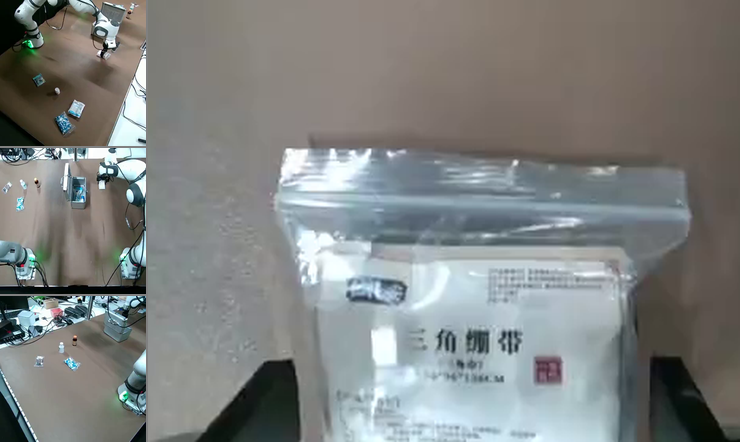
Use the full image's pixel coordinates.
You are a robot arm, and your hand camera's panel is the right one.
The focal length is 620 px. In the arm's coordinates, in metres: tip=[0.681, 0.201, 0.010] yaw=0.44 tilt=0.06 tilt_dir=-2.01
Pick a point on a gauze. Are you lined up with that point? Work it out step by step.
Gauze: pixel (481, 355)
Going straight down, the gripper lands at: (478, 364)
Error right in the image ≈ 0.002 m
Error up in the image ≈ 0.012 m
Image right, in the arm's axes = (cos(yaw), sin(yaw)) = (cos(0.44), sin(0.44)) = (0.905, 0.426)
Image up, in the arm's axes = (-sin(yaw), cos(yaw)) = (-0.426, 0.905)
Move = error right × image right + error up × image up = 0.002 × (0.905, 0.426) + 0.012 × (-0.426, 0.905) = (-0.003, 0.012) m
Target = tip + move = (0.681, 0.201) + (-0.003, 0.012) = (0.678, 0.213) m
Distance to move = √((-0.003)² + 0.012²) = 0.012 m
Lined up (within 0.02 m)? 0.012 < 0.02, so yes
